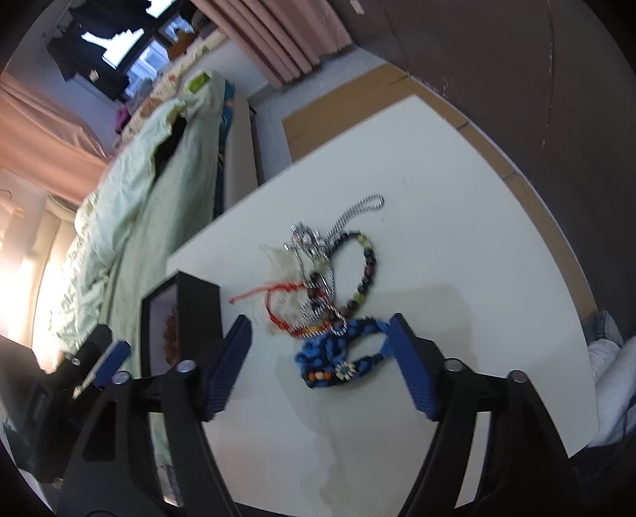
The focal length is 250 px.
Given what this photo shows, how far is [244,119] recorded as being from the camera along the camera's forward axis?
3.718ft

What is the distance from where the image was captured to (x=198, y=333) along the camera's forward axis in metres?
0.215

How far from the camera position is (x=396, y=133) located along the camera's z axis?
0.720 ft

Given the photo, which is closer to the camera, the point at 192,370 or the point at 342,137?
the point at 192,370

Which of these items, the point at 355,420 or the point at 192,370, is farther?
the point at 355,420

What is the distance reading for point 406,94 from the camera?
84.0 cm

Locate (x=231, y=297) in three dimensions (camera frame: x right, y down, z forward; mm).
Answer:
(-97, 48, 257)

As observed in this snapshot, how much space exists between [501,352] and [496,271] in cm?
5.6

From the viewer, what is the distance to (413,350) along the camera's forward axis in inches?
3.15

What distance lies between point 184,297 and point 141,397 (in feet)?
0.589

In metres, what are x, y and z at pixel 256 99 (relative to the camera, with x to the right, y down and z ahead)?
(-0.444, -1.097, 1.438)

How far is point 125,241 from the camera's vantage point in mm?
599

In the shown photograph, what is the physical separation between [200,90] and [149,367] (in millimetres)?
1241

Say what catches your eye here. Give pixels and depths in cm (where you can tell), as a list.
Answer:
- blue woven bracelet (338, 354)
- white table (457, 247): 15.7 cm

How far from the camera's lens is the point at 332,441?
15.0 cm

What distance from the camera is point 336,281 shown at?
0.201 meters

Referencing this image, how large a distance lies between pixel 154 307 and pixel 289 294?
207 mm

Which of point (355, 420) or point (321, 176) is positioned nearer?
point (355, 420)
